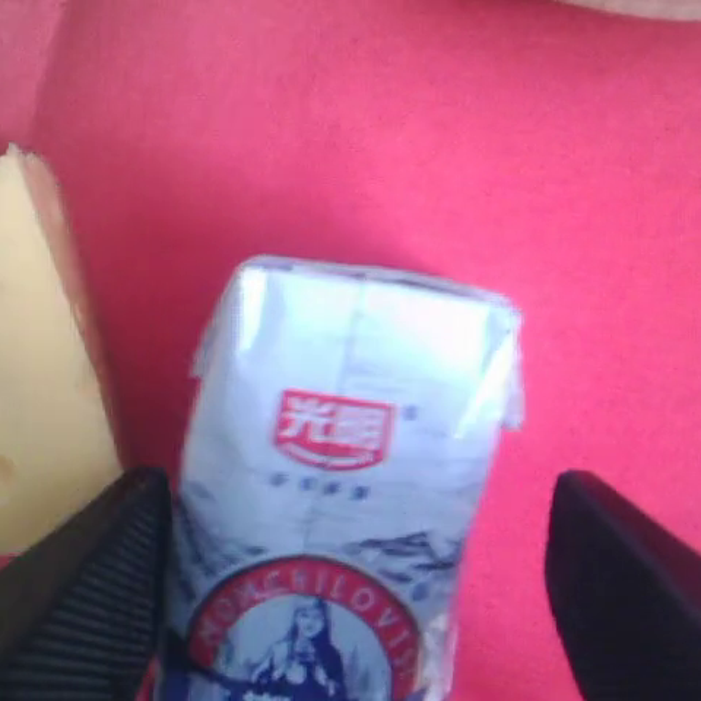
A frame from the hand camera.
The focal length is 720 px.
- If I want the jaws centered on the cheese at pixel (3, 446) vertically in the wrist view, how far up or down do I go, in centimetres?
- Estimate: 1.1 cm up.
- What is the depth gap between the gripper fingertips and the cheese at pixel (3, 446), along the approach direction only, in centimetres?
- Approximately 0.8 cm.
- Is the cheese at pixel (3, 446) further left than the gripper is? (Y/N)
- Y
